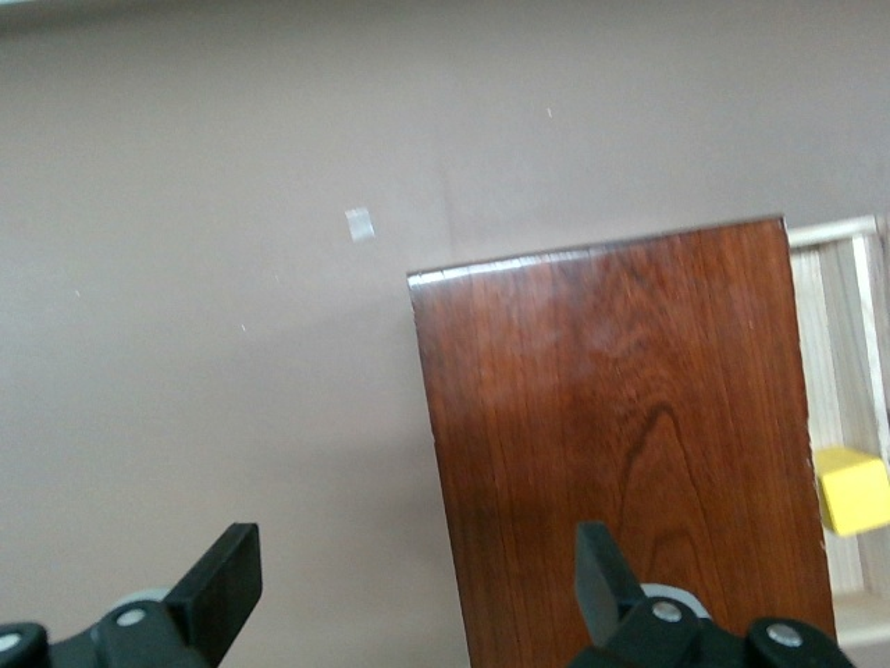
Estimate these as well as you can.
I need the approach-axis distance from the fingertips to the small bright yellow cube seen at column 854, row 486. Answer in mm. Roughly is fine. Answer in JSON.
Answer: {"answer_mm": 245}
How far should the hand move laterally to line up with the small bright yellow cube seen at column 854, row 486? Answer in mm. Roughly is fine. Answer in JSON. Positive means left.
Answer: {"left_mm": -324}
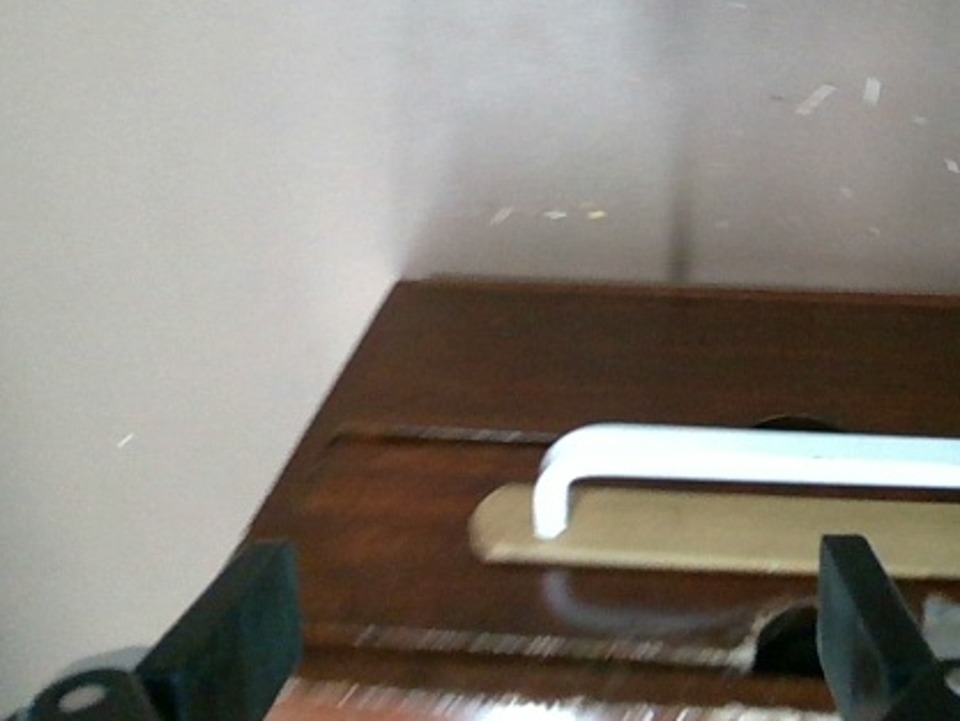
I need the approach-axis distance from the fingertips to the white bar handle seen at column 645, row 452. Answer in mm. Roughly is fine. Answer in JSON.
Answer: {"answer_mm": 80}
How far should the hand move laterally to line up with the white bar handle seen at column 645, row 452? Answer in mm. Roughly is fine. Answer in JSON. Count left as positive.
Answer: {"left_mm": -20}
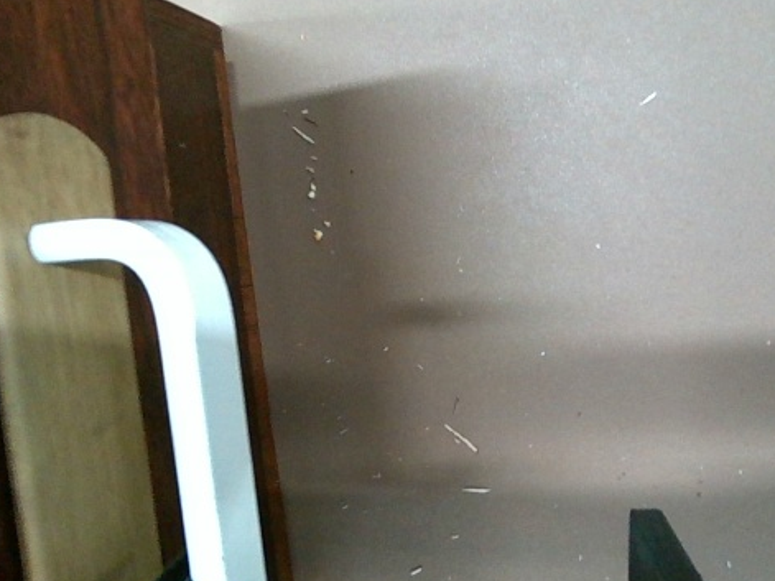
How far should the hand move laterally to line up with the white bar handle seen at column 180, row 275? Answer in mm. Roughly is fine. Answer in JSON. Use signs: + is left.
Answer: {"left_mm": 43}
